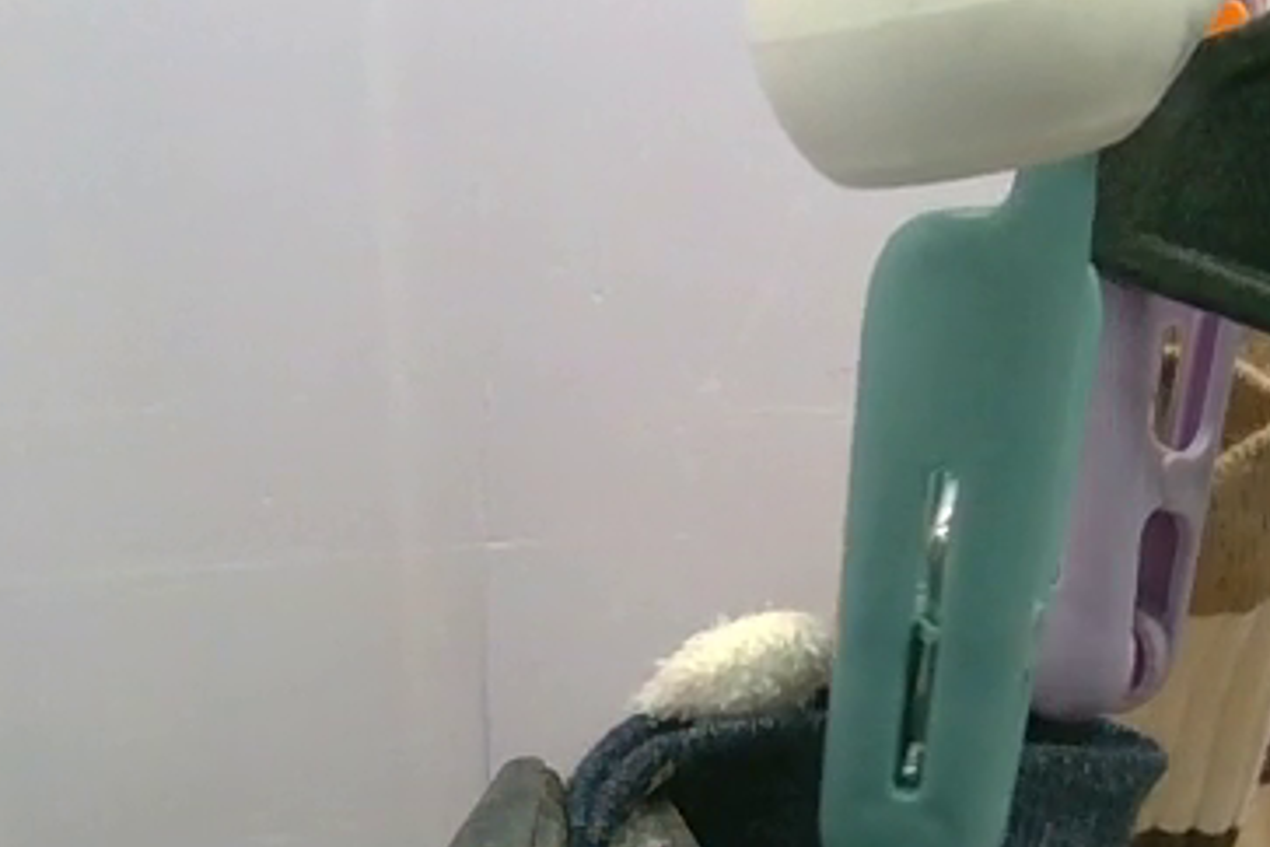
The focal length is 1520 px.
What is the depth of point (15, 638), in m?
0.633
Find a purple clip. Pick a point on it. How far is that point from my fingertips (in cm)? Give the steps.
Where the fingertips would meet: at (585, 808), depth ≈ 14.9 cm
Purple clip: at (1156, 428), depth ≈ 13.9 cm
Ahead = object depth - fingertip depth = 13.9 - 14.9 = -1.0 cm
Right of the fingertips ≈ 5.3 cm
Down from the fingertips ≈ -3.6 cm
Total distance = √(ahead² + right² + down²) = √((-1.0)² + 5.3² + (-3.6)²) = 6.5 cm
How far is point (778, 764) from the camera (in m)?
0.132
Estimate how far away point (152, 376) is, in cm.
60.0
